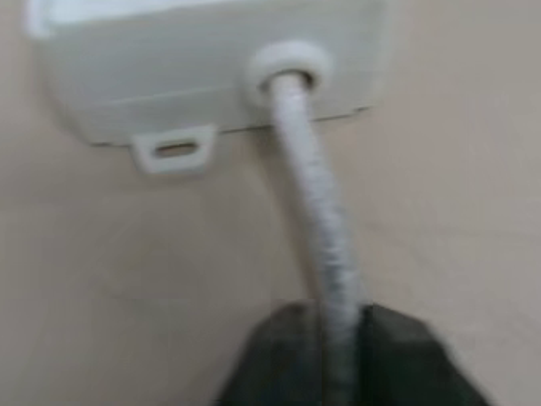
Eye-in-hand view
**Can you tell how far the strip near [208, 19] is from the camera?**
approx. 10.5 centimetres

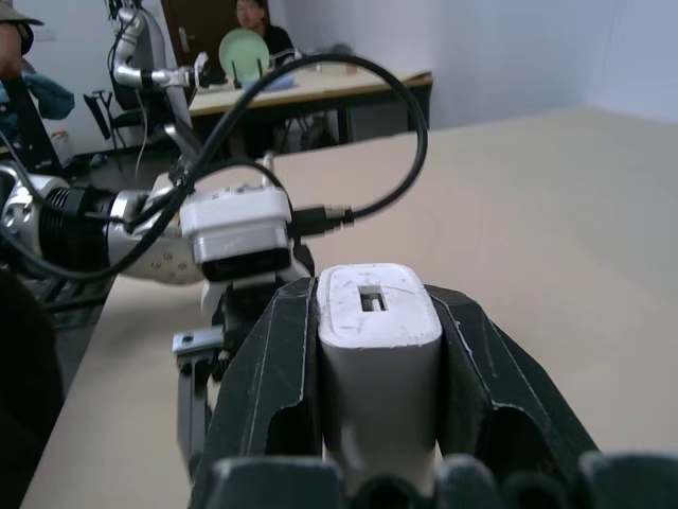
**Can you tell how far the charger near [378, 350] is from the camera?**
approx. 6.7 centimetres

